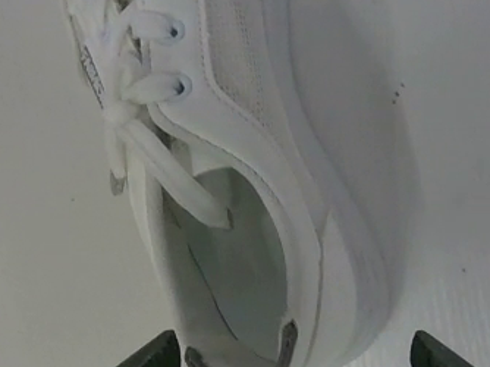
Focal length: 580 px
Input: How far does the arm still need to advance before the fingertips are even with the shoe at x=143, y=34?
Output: Looks like 9.1 cm.
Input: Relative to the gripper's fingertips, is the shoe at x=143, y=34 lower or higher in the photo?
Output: The shoe at x=143, y=34 is higher in the photo.
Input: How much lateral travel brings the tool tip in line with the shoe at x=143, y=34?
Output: My estimate is 4.7 cm left.
